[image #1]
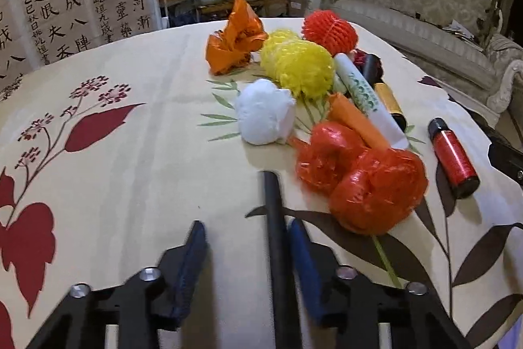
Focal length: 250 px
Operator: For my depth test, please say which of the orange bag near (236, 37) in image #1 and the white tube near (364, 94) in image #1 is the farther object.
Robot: orange bag
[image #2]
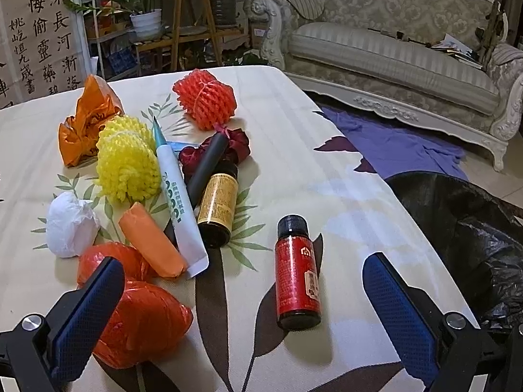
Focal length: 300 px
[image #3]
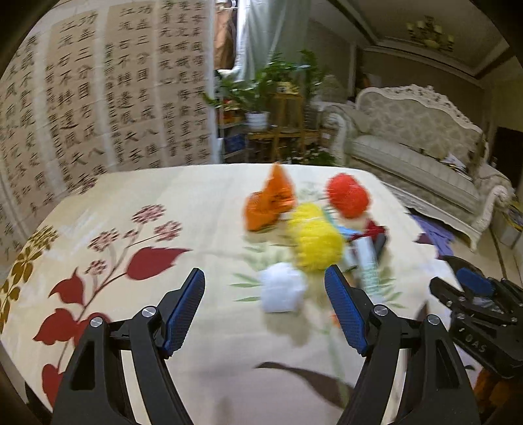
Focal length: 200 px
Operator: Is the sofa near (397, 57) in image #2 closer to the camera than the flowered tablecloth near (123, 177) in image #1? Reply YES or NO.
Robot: NO
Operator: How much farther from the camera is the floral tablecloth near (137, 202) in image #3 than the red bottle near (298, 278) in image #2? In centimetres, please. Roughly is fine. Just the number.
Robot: 16
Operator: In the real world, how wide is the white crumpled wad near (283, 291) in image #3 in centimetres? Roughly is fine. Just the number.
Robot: 4
